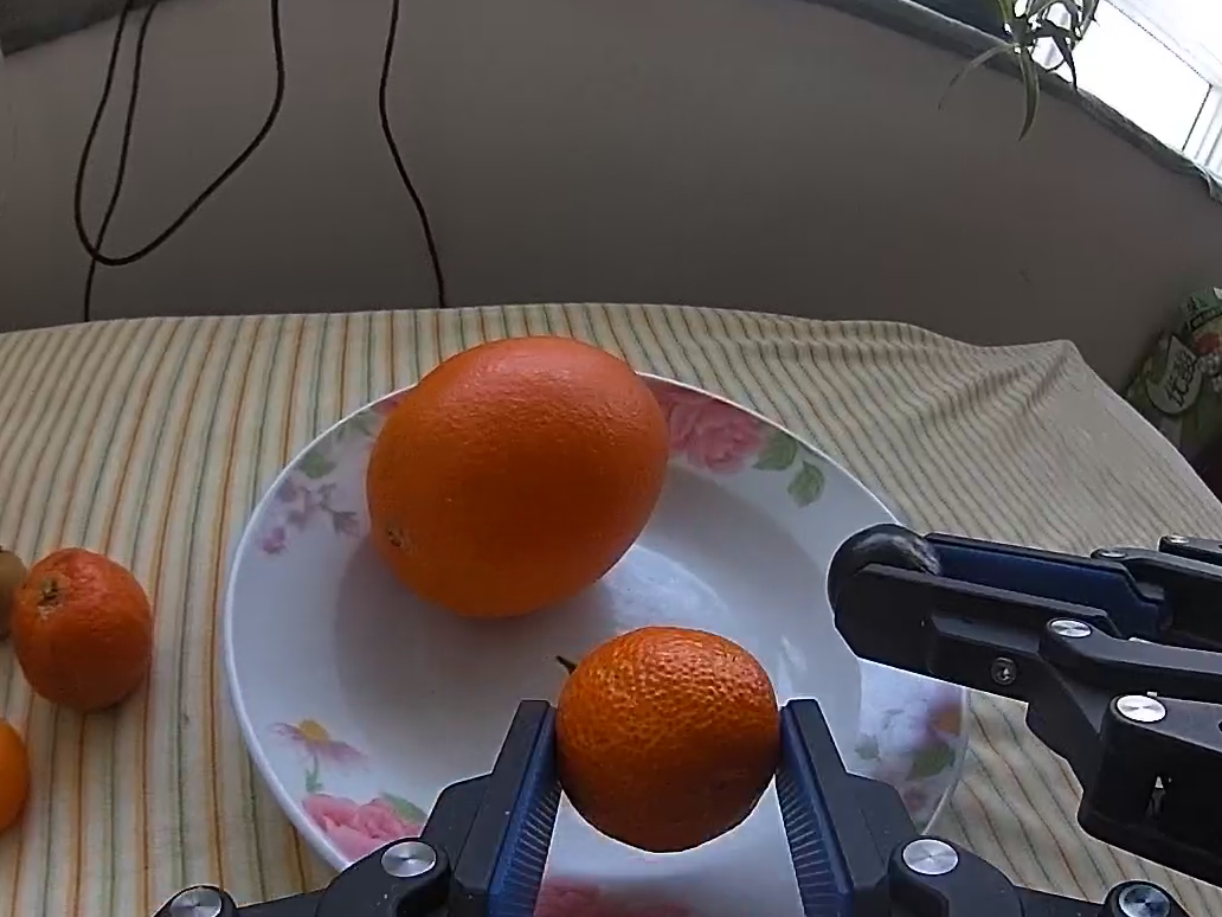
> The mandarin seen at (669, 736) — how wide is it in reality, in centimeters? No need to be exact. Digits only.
3
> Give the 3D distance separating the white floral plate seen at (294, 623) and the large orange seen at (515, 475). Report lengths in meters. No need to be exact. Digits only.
0.06
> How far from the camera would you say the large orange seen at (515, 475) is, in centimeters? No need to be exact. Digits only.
15
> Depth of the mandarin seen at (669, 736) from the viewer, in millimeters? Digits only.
102
